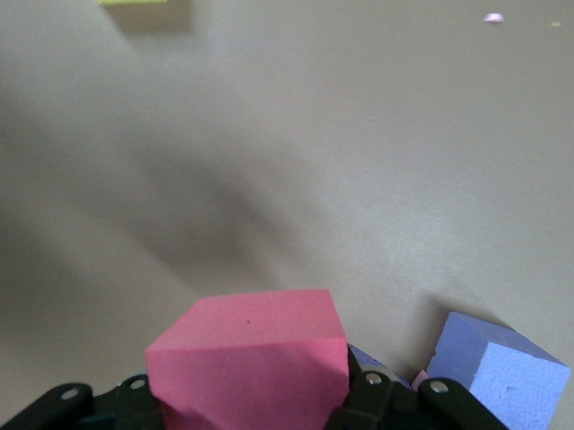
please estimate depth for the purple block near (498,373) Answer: Roughly 9.3in from the viewpoint.
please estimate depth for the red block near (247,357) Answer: Roughly 4.0in from the viewpoint.
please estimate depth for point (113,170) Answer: Roughly 11.3in from the viewpoint.
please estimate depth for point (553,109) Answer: Roughly 10.5in from the viewpoint.
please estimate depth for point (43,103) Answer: Roughly 11.2in from the viewpoint.
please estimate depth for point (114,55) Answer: Roughly 11.0in from the viewpoint.
